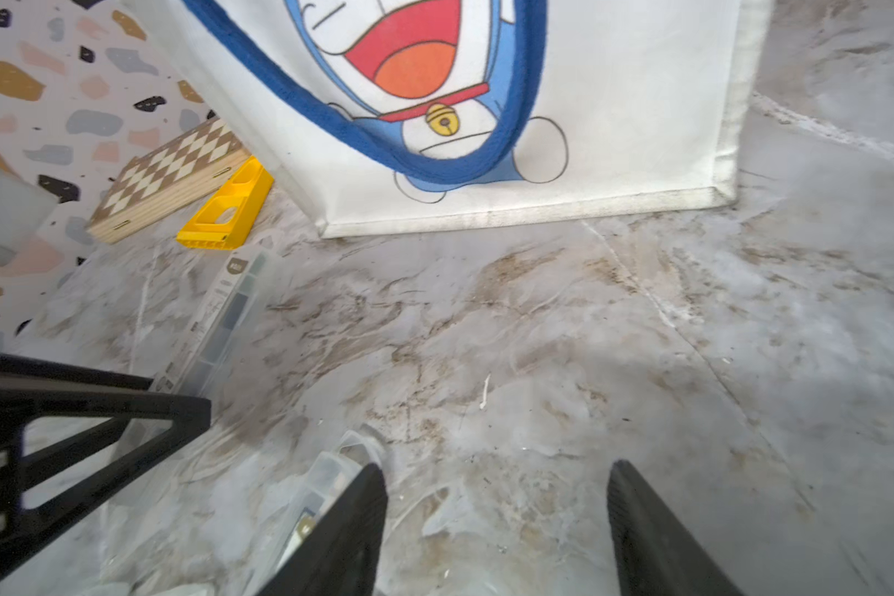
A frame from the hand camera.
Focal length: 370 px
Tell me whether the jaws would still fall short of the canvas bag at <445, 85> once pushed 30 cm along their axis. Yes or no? No
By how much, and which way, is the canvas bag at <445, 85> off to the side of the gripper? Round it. Left 3 cm
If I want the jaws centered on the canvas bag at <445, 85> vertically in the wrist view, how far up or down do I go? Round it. Up 8 cm
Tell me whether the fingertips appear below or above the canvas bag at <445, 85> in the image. Below
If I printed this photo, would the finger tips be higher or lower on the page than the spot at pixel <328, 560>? Higher
